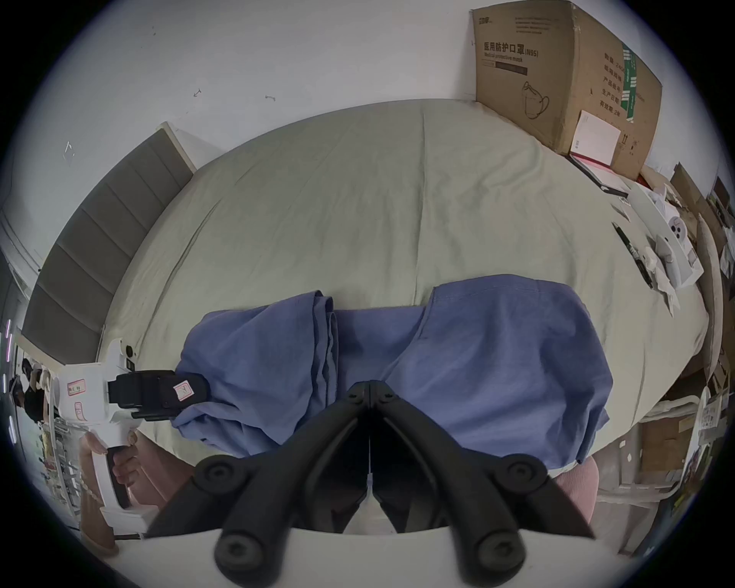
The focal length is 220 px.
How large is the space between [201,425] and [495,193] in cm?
49.5

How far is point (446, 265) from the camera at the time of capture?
0.742ft

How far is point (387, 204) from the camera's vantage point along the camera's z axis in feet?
0.968

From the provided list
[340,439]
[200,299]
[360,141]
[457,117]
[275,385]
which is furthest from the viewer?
[457,117]

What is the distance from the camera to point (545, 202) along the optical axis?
254mm

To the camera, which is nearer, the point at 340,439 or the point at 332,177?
the point at 340,439

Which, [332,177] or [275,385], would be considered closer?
[275,385]

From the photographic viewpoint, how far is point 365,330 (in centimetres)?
19.7

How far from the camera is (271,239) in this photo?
1.004 ft

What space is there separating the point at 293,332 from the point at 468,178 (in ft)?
1.138

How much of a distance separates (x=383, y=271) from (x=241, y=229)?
0.286 metres

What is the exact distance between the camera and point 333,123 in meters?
0.597

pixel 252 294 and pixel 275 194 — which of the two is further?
pixel 275 194

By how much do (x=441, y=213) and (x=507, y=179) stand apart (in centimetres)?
17.1

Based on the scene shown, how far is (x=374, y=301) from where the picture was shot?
0.724 ft

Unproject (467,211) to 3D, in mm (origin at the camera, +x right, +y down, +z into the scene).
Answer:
(137, -112, 262)

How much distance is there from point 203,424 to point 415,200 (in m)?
0.392

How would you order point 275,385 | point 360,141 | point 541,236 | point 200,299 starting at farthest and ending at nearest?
1. point 360,141
2. point 200,299
3. point 541,236
4. point 275,385

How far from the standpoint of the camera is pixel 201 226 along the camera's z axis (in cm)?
40.0

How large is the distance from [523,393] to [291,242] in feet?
1.066

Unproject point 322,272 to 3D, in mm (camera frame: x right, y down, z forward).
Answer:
(-53, -26, 253)

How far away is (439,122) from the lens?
47.0cm

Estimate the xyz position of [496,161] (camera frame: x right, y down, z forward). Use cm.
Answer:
(25.4, -26.2, 32.5)
